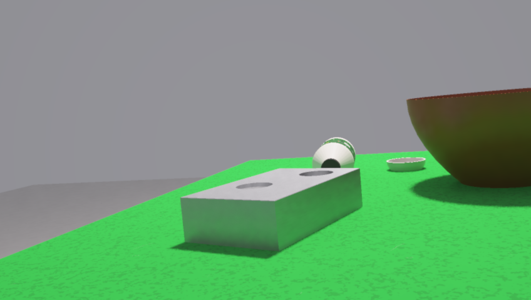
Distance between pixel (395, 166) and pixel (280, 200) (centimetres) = 47.9
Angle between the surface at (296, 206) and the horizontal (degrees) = 90
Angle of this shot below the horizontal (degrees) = 5
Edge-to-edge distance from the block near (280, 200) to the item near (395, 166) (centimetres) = 27.6
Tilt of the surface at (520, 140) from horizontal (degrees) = 62
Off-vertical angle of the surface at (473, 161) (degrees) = 35
